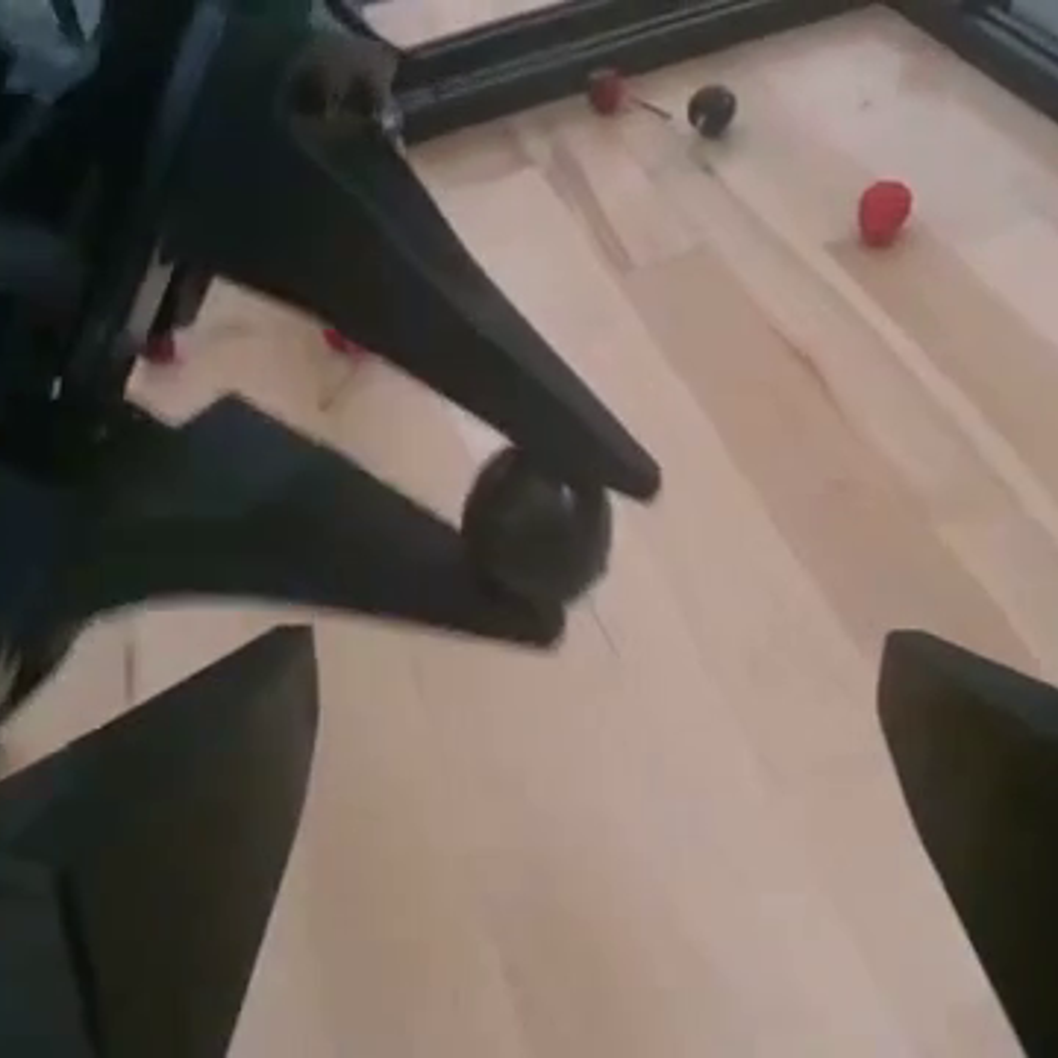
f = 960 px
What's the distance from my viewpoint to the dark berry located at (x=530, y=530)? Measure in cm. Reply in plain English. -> Along the camera's viewing axis, the dark berry located at (x=530, y=530) is 14.9 cm out.
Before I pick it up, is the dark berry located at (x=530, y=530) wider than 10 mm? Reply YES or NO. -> YES
